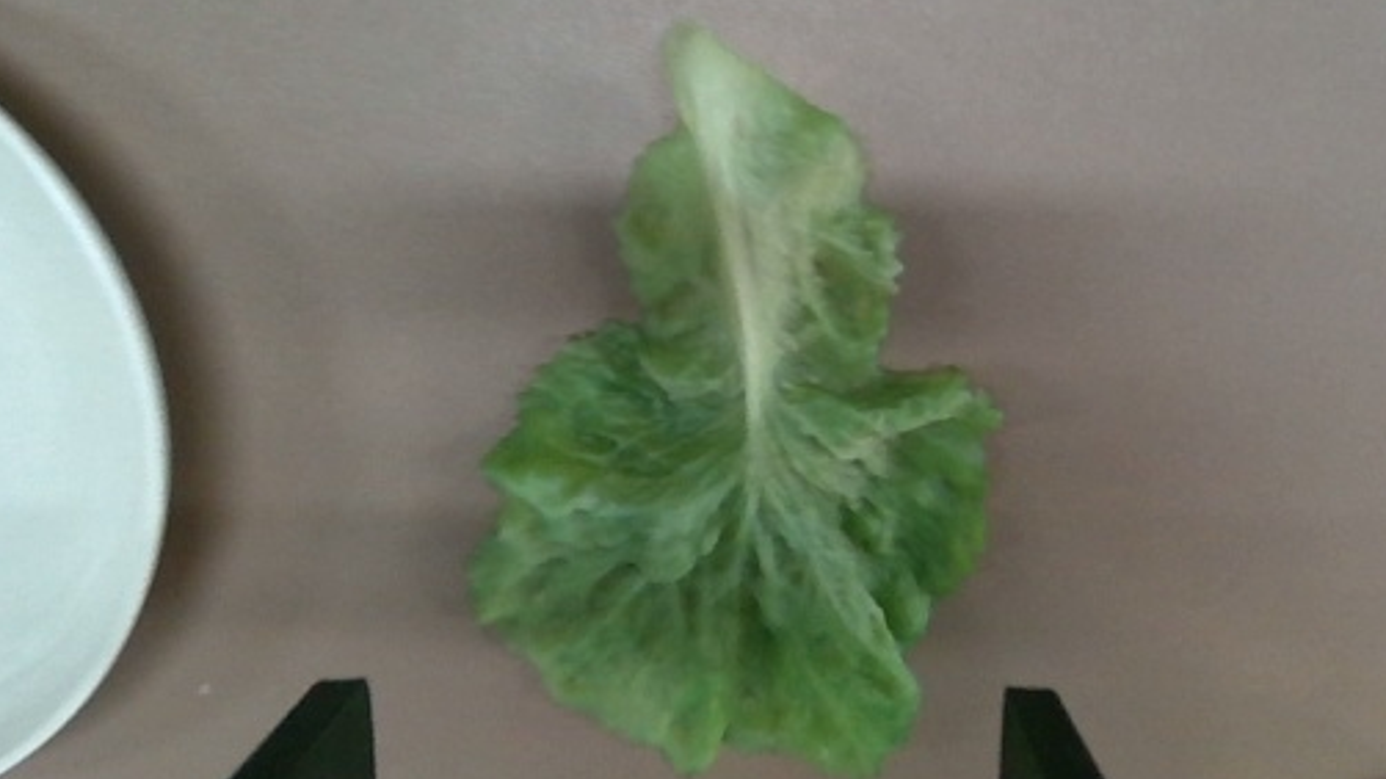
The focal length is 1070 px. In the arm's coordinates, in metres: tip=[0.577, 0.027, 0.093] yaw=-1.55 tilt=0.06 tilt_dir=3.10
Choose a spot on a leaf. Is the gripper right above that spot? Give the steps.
Leaf: pixel (738, 462)
Spot straight below the gripper: (718, 527)
Offset right in the picture ≈ 0.004 m
Offset up in the picture ≈ 0.015 m
Picture right, in the arm's axes = (cos(yaw), sin(yaw)) = (cos(-1.55), sin(-1.55)) = (0.021, -1.000)
Picture up, in the arm's axes = (-sin(yaw), cos(yaw)) = (1.000, 0.021)
Move = offset right × picture right + offset up × picture up = 0.004 × (0.021, -1.000) + 0.015 × (1.000, 0.021) = (0.015, -0.004) m
New position = tip + move = (0.577, 0.027) + (0.015, -0.004) = (0.592, 0.023) m
Length of the move = √(0.015² + (-0.004)²) = 0.016 m
Lined up (within 0.02 m)? 0.016 < 0.02, so yes
